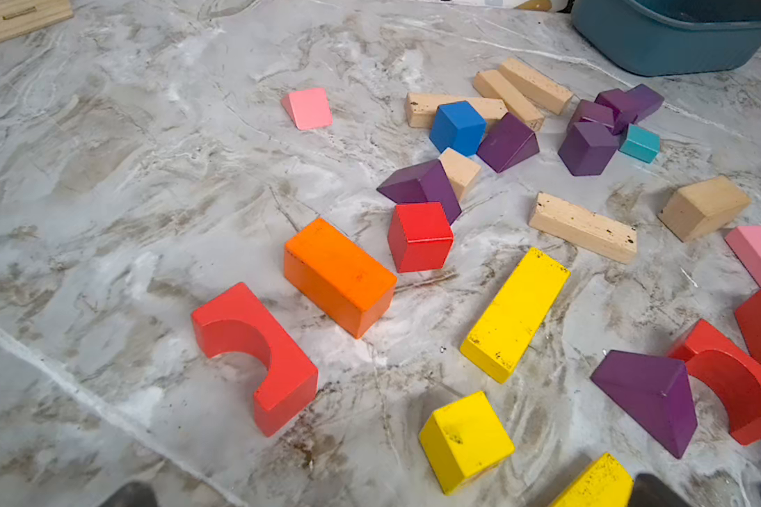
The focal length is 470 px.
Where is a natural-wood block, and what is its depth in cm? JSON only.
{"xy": [589, 230], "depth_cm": 32.4}
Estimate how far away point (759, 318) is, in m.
0.30
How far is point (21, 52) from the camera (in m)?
0.34
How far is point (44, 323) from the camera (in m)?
0.22
